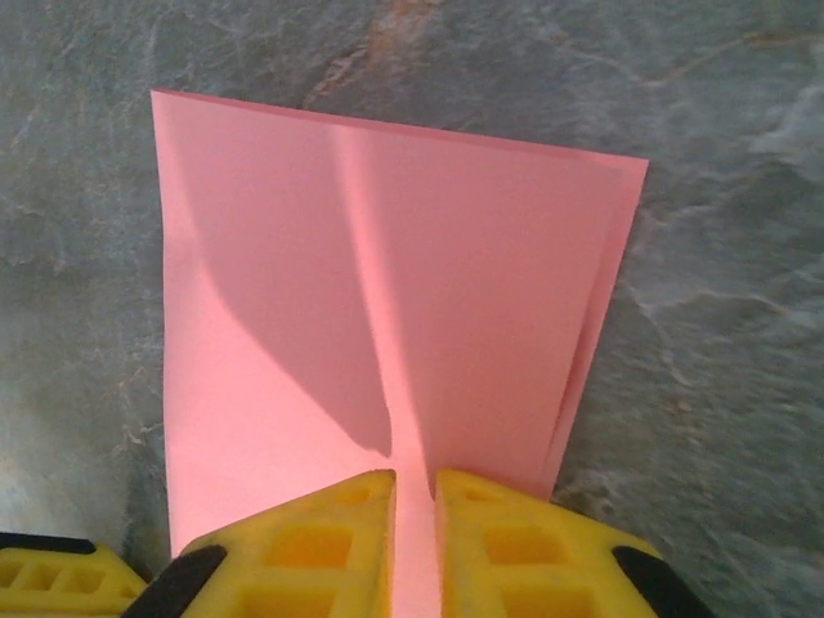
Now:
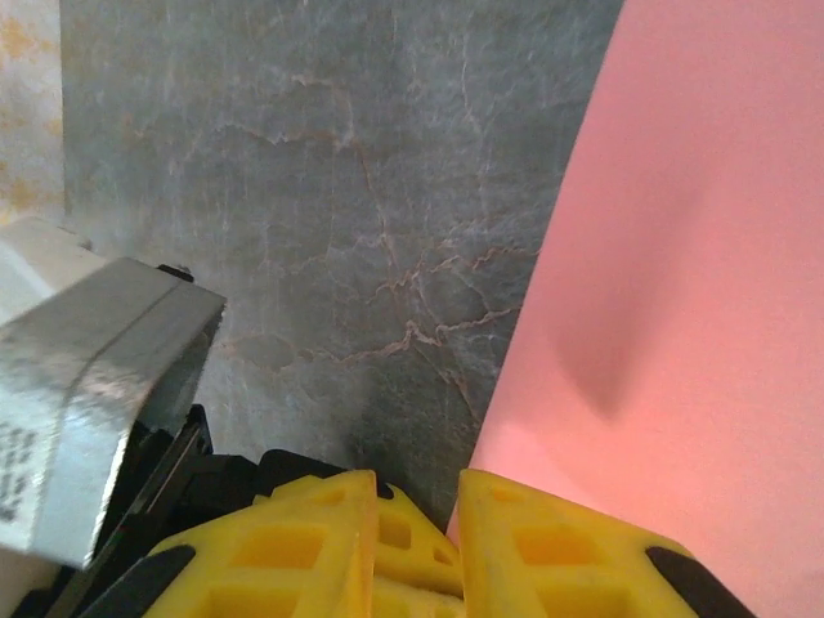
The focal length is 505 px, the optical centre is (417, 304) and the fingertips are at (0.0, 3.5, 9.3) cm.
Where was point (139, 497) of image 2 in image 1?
out of view
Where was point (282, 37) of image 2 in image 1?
[5, 170]
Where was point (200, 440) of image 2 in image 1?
out of view
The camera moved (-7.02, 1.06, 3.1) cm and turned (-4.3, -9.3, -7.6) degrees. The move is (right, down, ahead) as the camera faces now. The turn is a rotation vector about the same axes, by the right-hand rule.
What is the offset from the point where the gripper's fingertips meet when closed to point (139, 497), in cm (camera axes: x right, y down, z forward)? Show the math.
In image 1: out of view, so can't triangulate
Estimated depth ≈ 12.6 cm
Right of the camera = (x - centre x) × depth / focal length = (139 - 417) × 12.6 / 505 = -6.9 cm
Down from the camera = (y - centre y) × depth / focal length = (497 - 304) × 12.6 / 505 = 4.8 cm
Offset = (right, down, depth) - fingertips = (-6.9, 4.8, 12.6) - (0.0, 3.5, 9.3) = (-6.9, 1.3, 3.3) cm
If I closed now, would that point be between the fingertips? no
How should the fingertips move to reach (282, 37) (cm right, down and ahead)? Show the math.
In image 1: (5, 170)
Lens distortion: small
Without the rotation = (5, 170) rotated by (4.3, 9.3, 7.6) degrees = (139, 101)
Shift in x = 139 - 282 = -143 px
Pixels from centre = 139 - 417 = -278 px
Depth = (focal length × move right - pixels from centre × move ahead) / shift = (505 × (-7.02) - (-278) × 3.1) / (-143) = (-3545.1 - (-861.8)) / (-143) = -2683.3 / (-143) = 18.8 cm
Right of the camera = (x - centre x) × depth / focal length = (282 - 417) × 18.8 / 505 = -5.0 cm
Down from the camera = (y - centre y) × depth / focal length = (37 - 304) × 18.8 / 505 = -9.9 cm
Offset = (right, down, depth) - fingertips = (-5.0, -9.9, 18.8) - (0.0, 3.5, 9.3) = (-5.0, -13.4, 9.5) cm
If I closed now, would that point be between the fingertips? no
